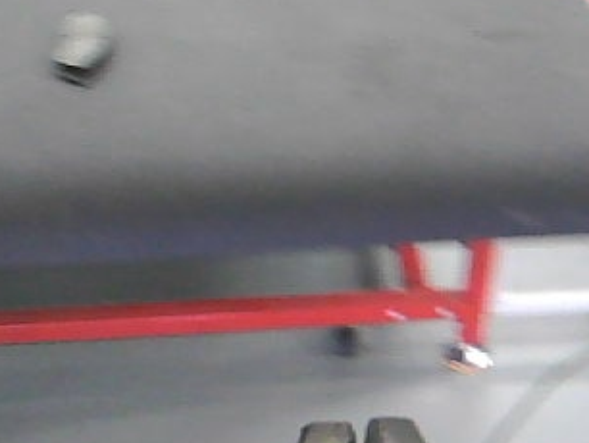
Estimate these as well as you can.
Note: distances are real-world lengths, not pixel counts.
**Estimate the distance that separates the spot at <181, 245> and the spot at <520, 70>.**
About 31.4 cm.

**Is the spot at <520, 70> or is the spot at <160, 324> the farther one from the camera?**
The spot at <160, 324>.

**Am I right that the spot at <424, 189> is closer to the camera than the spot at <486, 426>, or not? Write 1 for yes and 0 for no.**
1

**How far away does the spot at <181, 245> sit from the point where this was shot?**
About 67.3 cm.

